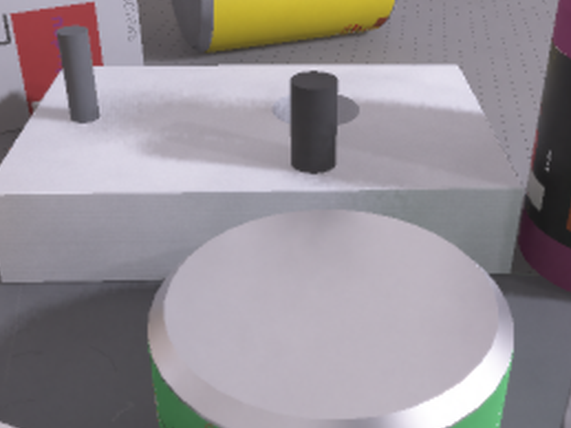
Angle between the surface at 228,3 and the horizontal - 86°
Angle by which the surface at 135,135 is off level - 0°
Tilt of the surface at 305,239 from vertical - 90°
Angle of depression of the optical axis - 32°
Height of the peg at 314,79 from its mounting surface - 3 centimeters
